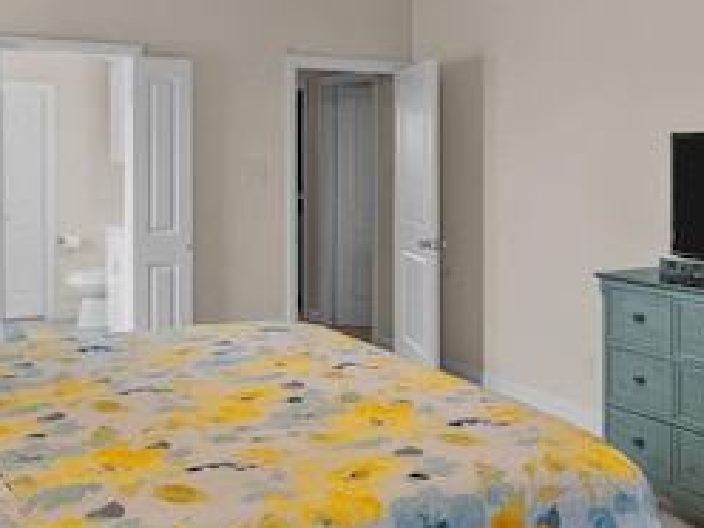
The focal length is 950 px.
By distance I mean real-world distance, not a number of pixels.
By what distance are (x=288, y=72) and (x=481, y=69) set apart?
3.93ft

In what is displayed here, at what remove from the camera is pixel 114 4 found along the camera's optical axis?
533cm

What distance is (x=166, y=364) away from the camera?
3.09 metres

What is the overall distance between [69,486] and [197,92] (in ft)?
13.2

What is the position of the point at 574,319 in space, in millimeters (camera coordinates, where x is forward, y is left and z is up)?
(5054, -1189, -292)

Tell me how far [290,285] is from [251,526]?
4190mm

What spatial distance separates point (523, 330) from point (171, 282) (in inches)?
80.8

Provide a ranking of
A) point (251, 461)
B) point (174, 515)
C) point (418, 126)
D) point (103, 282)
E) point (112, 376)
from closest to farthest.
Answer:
1. point (174, 515)
2. point (251, 461)
3. point (112, 376)
4. point (418, 126)
5. point (103, 282)

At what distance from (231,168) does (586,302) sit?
7.38 ft

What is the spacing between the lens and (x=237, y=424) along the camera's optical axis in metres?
2.42

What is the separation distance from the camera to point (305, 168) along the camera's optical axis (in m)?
7.84

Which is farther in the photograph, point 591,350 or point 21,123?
point 21,123

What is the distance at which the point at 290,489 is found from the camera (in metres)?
1.94

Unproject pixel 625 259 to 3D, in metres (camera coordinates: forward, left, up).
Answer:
(4.68, -1.36, 0.02)

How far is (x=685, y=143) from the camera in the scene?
400 centimetres

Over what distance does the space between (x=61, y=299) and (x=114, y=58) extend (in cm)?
338

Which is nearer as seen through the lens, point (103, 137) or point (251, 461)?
point (251, 461)

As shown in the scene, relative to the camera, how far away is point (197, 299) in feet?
18.7

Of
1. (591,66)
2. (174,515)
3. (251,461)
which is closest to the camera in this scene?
(174,515)

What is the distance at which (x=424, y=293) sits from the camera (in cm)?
585

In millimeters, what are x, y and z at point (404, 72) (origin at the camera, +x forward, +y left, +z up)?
(5958, -333, 1217)

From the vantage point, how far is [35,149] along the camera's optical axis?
314 inches

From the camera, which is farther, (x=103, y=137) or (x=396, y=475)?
(x=103, y=137)
